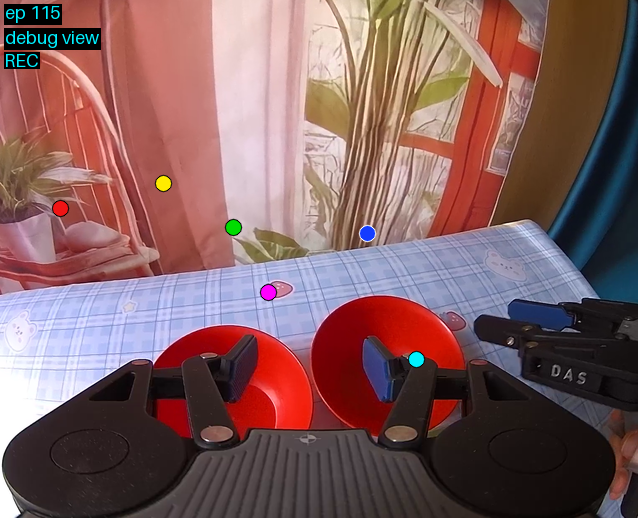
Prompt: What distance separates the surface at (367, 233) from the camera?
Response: Approx. 18 inches.

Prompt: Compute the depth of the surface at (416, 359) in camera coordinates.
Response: Approx. 4 inches.

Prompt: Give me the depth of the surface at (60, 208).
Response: Approx. 13 inches.

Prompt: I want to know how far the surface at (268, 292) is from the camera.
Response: Approx. 13 inches.

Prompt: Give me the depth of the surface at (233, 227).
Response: Approx. 17 inches.

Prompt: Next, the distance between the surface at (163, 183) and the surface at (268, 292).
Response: Approx. 8 inches.

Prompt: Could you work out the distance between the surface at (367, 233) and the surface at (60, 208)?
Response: Approx. 18 inches.

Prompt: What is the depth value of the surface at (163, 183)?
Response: Approx. 14 inches.

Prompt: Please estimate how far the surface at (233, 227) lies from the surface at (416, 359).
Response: Approx. 14 inches.

